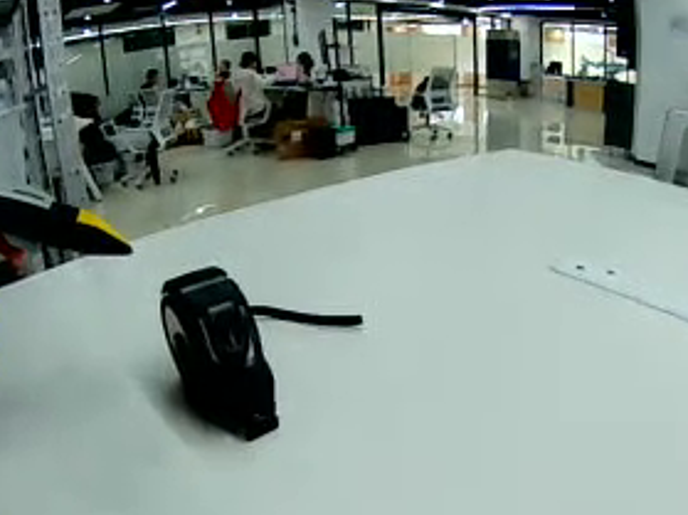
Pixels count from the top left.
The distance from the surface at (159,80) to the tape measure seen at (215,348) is 6049 millimetres.
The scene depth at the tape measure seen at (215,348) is 292 millimetres.
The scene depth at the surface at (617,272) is 498 millimetres.
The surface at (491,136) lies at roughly 4935 millimetres from the camera.
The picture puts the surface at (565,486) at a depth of 242 millimetres.
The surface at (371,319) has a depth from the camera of 427 millimetres.
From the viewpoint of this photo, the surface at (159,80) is 5567 millimetres away.
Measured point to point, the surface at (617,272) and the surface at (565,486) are 325 millimetres apart.
